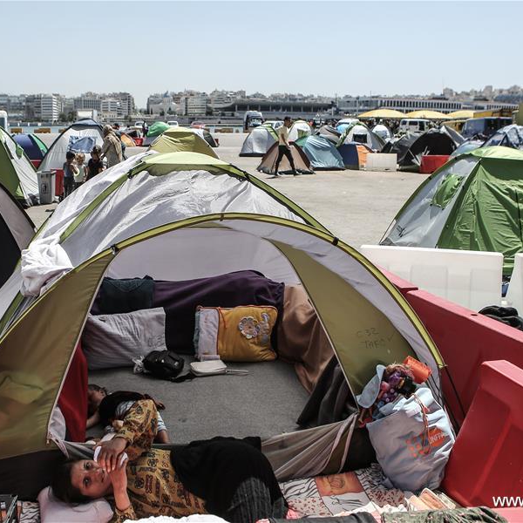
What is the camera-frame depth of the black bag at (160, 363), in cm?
485.5
